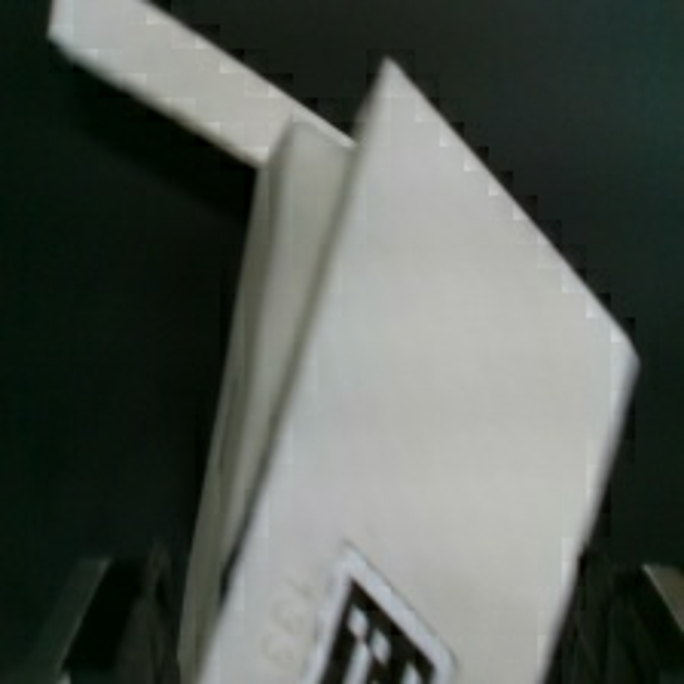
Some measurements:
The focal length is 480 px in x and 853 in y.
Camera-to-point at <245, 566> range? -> 3.5 in.
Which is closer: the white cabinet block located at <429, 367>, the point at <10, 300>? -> The white cabinet block located at <429, 367>.
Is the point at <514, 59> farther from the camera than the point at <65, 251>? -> Yes.
